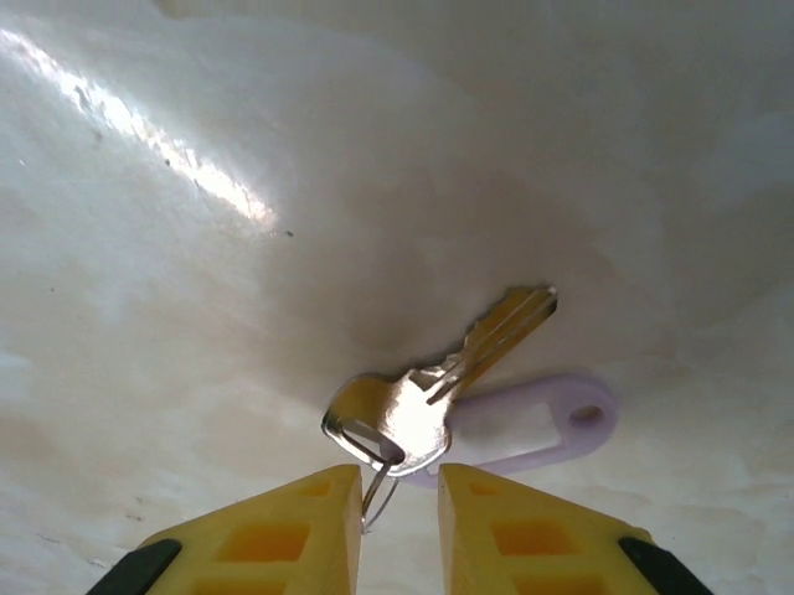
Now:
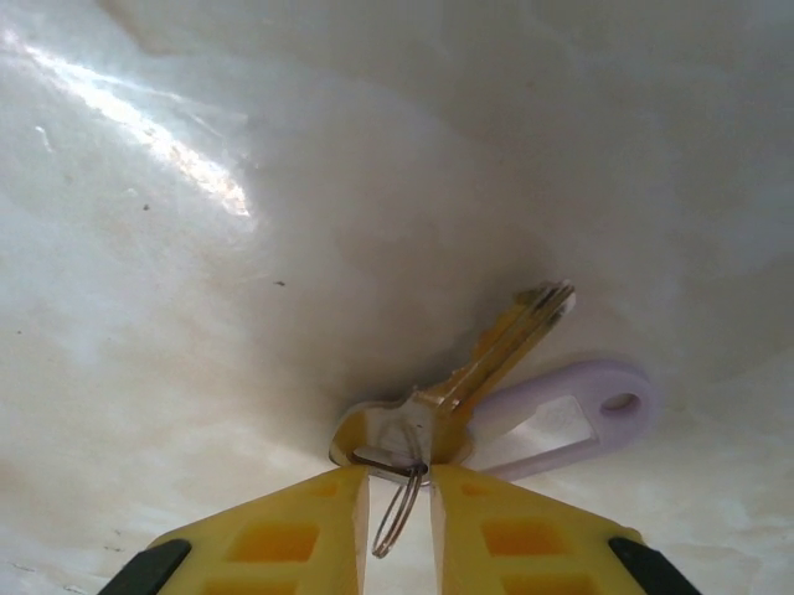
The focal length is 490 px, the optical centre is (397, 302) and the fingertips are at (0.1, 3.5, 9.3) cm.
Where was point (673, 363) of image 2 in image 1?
[660, 309]
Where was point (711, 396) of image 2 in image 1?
[701, 341]
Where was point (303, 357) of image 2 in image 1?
[311, 310]
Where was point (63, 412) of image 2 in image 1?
[90, 371]
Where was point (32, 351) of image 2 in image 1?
[63, 309]
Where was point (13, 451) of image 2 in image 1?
[43, 413]
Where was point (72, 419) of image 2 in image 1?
[98, 379]
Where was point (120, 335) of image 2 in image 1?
[144, 290]
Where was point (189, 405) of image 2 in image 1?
[206, 363]
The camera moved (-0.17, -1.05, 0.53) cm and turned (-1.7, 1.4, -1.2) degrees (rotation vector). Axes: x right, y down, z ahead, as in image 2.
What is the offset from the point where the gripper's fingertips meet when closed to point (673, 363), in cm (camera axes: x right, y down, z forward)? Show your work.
Match in image 1: (660, 309)
Lens distortion: small
With the camera's turn undone = (660, 309) rotated by (1.7, -1.4, 1.2) degrees = (645, 300)
Shift in y = 300 - 363 = -63 px
Pixels from centre = 300 - 302 = -2 px
Depth = (focal length * move down - pixels from centre * move ahead) / shift = (490 * (-1.05) - (-2) * 0.53) / (-63) = (-514.5 - (-1.06)) / (-63) = -513.44 / (-63) = 8.1 cm
Right of the camera = (x - centre x) * depth / focal length = (673 - 397) * 8.1 / 490 = 4.6 cm
Down from the camera = (y - centre y) * depth / focal length = (363 - 302) * 8.1 / 490 = 1.0 cm
From the fingertips = (right, down, depth) - fingertips = (4.6, 1.0, 8.1) - (0.1, 3.5, 9.3) = (4.5, -2.5, -1.2) cm
Between the fingers? no
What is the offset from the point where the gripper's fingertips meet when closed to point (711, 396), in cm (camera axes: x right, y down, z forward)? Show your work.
Match in image 1: (701, 341)
Lens distortion: small
With the camera's turn undone = (701, 341) rotated by (1.7, -1.4, 1.2) degrees = (683, 332)
Shift in y = 332 - 396 = -64 px
Pixels from centre = 332 - 302 = 30 px
Depth = (focal length * move down - pixels from centre * move ahead) / shift = (490 * (-1.05) - 30 * 0.53) / (-64) = (-514.5 - 15.9) / (-64) = -530.4 / (-64) = 8.3 cm
Right of the camera = (x - centre x) * depth / focal length = (711 - 397) * 8.3 / 490 = 5.3 cm
Down from the camera = (y - centre y) * depth / focal length = (396 - 302) * 8.3 / 490 = 1.6 cm
From the fingertips = (right, down, depth) - fingertips = (5.3, 1.6, 8.3) - (0.1, 3.5, 9.3) = (5.2, -1.9, -1.0) cm
Between the fingers? no
